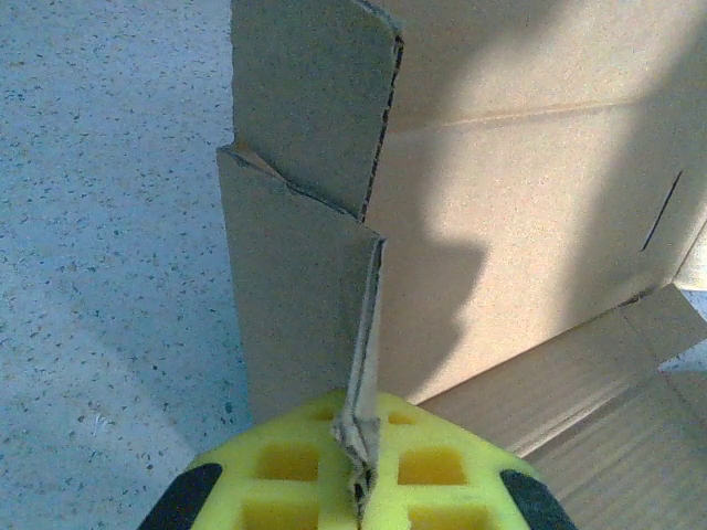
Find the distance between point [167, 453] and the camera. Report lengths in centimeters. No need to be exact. Approx. 19 centimeters.
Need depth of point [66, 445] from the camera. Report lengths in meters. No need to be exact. Approx. 0.19 meters.
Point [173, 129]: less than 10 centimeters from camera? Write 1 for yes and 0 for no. 0
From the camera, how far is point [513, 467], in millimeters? Approx. 63 millimeters.
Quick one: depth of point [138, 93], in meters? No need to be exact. Approx. 0.31 meters.
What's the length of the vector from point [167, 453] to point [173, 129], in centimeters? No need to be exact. Approx. 21 centimeters.
